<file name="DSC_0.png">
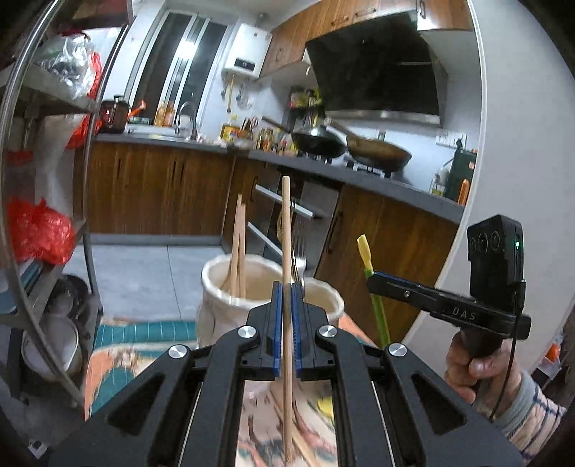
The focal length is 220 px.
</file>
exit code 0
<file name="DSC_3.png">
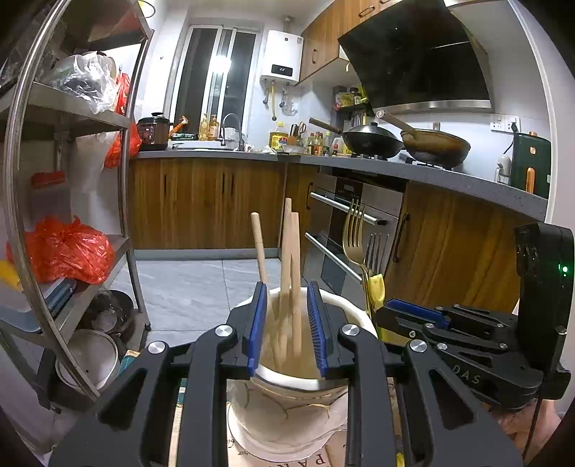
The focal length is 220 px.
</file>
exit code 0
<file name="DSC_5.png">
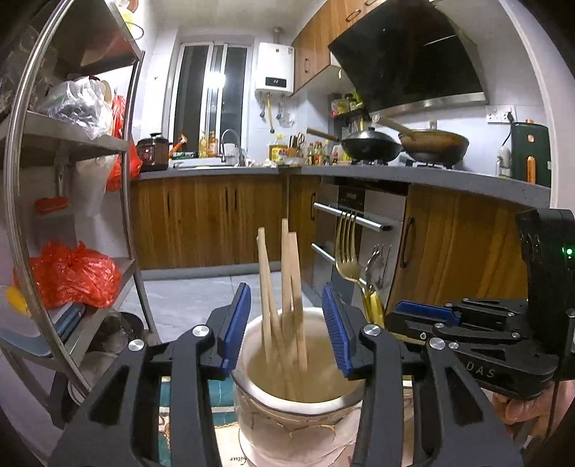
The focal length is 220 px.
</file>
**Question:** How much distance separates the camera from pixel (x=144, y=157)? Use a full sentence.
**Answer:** Pixel (x=144, y=157) has a depth from the camera of 126.7 cm.

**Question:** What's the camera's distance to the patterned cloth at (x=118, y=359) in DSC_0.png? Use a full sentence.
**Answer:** Along the camera's viewing axis, the patterned cloth at (x=118, y=359) in DSC_0.png is 18.3 cm out.

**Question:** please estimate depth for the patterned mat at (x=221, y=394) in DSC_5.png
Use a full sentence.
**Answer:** The distance from the camera to the patterned mat at (x=221, y=394) in DSC_5.png is 19.5 cm.

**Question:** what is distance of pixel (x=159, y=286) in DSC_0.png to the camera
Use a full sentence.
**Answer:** The range from the camera to pixel (x=159, y=286) in DSC_0.png is 109.9 cm.

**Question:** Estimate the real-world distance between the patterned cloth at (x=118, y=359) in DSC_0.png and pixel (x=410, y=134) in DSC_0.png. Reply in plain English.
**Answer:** Straight-line distance, the patterned cloth at (x=118, y=359) in DSC_0.png to pixel (x=410, y=134) in DSC_0.png: 141.6 cm.

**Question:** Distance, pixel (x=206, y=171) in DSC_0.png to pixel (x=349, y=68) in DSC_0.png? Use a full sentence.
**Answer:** The Euclidean distance from pixel (x=206, y=171) in DSC_0.png to pixel (x=349, y=68) in DSC_0.png measures 119.7 cm.

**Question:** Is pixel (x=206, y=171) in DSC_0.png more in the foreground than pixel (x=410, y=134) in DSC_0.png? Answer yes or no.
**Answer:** no

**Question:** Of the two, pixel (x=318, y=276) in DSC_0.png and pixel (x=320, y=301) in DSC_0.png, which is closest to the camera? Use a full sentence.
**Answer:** Comparing how far pixel (x=318, y=276) in DSC_0.png and pixel (x=320, y=301) in DSC_0.png are from the camera, the nearer is pixel (x=320, y=301) in DSC_0.png.

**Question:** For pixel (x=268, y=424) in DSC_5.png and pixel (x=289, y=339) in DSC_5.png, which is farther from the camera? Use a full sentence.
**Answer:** Of pixel (x=268, y=424) in DSC_5.png and pixel (x=289, y=339) in DSC_5.png, the one farther from the camera is pixel (x=289, y=339) in DSC_5.png.

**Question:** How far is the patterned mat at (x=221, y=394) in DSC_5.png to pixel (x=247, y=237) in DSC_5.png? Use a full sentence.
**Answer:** The distance of the patterned mat at (x=221, y=394) in DSC_5.png from pixel (x=247, y=237) in DSC_5.png is about 140.9 cm.

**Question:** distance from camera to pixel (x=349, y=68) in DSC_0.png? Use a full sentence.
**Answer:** Pixel (x=349, y=68) in DSC_0.png appears at a camera distance of 102.8 cm.

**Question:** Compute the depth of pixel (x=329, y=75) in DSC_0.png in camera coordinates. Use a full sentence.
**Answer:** Pixel (x=329, y=75) in DSC_0.png appears at a camera distance of 118.1 cm.

